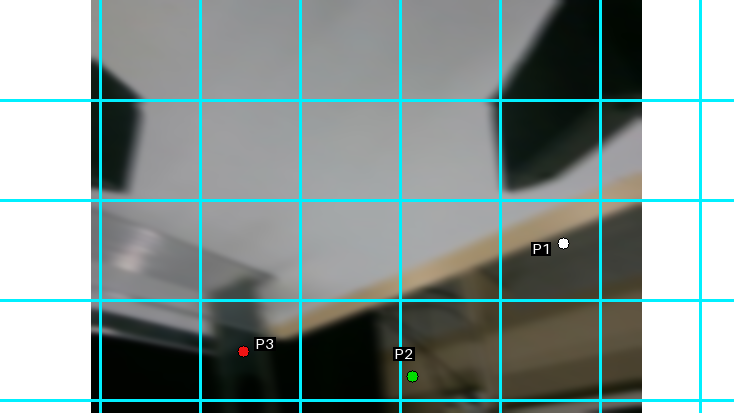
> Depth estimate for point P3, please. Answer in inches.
16.6 in
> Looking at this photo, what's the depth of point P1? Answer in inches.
72.2 in
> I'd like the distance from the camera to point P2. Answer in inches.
68.0 in
